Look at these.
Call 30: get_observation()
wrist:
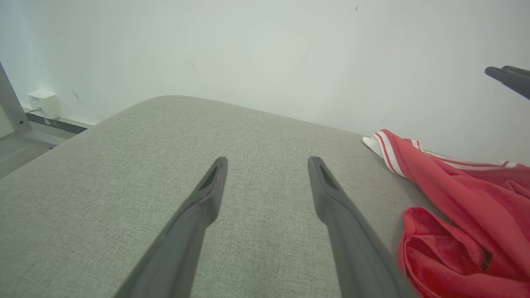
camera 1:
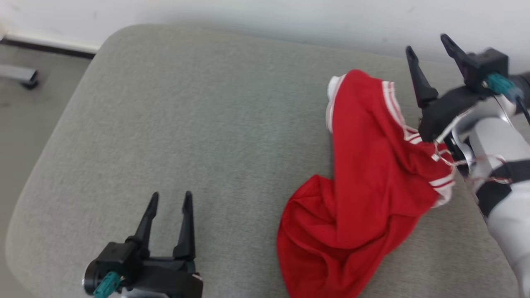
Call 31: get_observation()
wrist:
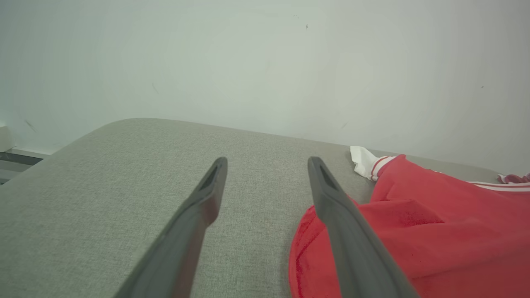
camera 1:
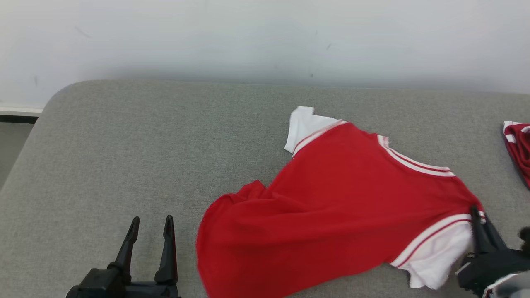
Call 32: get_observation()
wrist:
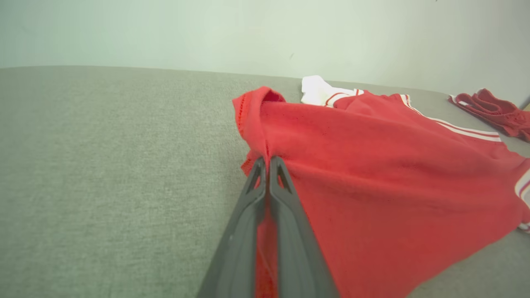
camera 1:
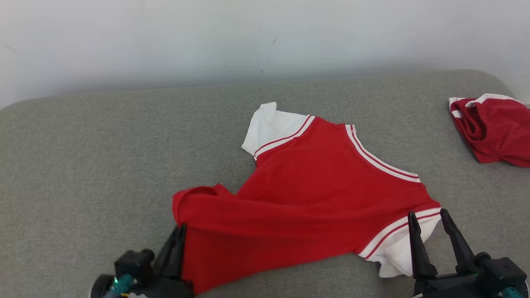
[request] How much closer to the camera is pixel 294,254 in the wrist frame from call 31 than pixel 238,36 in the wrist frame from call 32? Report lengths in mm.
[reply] 272
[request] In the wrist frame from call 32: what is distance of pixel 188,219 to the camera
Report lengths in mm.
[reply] 136
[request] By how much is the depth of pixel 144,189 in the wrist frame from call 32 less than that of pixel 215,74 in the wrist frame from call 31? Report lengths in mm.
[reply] 408
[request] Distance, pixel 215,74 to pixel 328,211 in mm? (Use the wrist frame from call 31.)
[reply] 567
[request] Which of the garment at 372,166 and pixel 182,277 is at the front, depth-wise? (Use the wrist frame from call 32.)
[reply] pixel 182,277
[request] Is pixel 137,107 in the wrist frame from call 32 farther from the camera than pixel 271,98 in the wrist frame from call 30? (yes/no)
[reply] No
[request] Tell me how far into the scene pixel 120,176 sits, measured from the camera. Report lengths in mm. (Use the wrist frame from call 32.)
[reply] 150
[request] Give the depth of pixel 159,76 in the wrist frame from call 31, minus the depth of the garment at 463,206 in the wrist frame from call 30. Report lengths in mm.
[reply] 360
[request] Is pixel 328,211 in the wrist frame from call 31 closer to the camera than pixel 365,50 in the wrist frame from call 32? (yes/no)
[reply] Yes
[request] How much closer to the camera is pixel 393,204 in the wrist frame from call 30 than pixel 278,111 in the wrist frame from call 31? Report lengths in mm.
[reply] 356
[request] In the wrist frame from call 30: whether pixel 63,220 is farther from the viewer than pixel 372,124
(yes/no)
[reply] No
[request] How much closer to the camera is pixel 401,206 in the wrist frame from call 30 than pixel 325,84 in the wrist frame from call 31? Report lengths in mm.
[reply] 322
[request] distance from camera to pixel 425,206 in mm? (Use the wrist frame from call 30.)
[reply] 252
